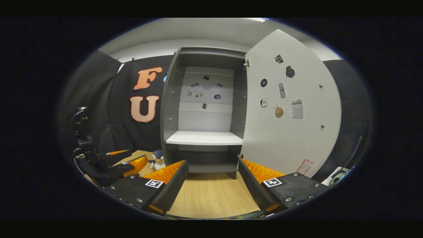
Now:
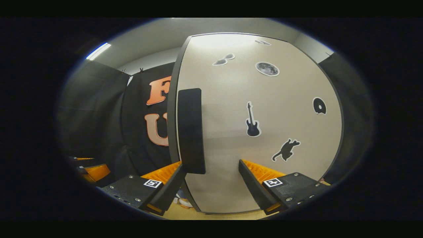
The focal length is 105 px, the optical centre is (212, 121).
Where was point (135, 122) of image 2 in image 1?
[122, 103]
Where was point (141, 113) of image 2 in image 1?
[128, 95]
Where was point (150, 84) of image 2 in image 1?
[139, 72]
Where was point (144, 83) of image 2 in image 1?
[134, 71]
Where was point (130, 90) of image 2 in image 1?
[120, 76]
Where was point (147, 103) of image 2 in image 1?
[134, 88]
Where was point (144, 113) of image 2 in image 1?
[130, 96]
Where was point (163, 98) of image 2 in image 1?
[148, 84]
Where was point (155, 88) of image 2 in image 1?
[143, 76]
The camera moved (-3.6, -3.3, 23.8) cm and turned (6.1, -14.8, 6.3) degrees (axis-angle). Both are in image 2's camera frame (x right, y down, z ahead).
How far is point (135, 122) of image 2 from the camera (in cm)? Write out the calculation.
In image 1: (122, 103)
Lens distortion: too large to triangulate
Depth ~ 71.3 cm
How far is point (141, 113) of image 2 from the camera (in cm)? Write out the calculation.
In image 1: (128, 95)
Lens distortion: too large to triangulate
Depth ~ 74.2 cm
